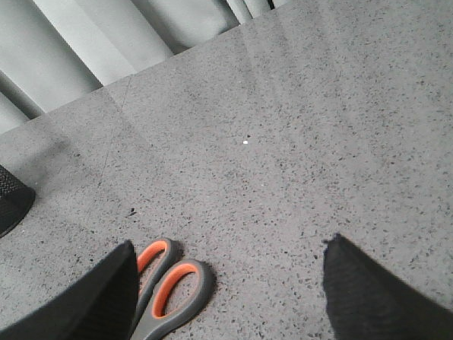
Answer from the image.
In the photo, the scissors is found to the left of the gripper.
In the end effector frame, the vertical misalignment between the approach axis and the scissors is 4.5 inches down.
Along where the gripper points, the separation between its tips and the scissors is 3.9 inches.
